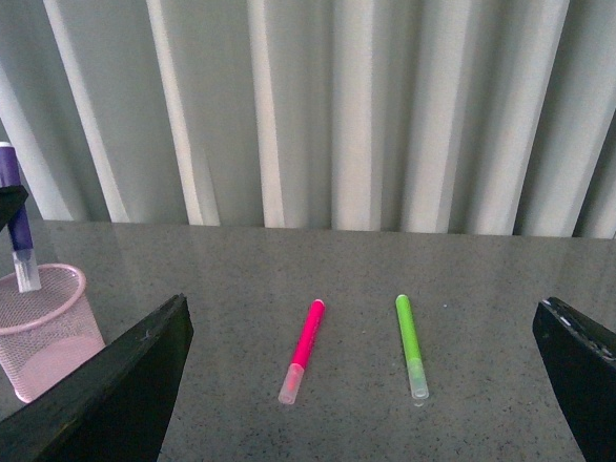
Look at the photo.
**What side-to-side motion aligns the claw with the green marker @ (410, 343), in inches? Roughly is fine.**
3 in right

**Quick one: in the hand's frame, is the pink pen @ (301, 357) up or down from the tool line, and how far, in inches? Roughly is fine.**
10 in down

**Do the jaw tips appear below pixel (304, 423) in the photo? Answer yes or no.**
no

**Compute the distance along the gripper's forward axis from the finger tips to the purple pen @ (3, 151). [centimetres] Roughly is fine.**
~23 cm

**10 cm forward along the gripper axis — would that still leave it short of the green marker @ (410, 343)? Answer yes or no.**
yes

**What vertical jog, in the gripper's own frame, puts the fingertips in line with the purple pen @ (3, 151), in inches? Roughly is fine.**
2 in down

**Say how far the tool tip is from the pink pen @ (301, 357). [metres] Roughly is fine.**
~0.34 m

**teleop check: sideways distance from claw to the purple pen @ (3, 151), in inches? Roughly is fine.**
10 in left

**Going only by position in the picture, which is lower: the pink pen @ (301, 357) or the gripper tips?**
the pink pen @ (301, 357)

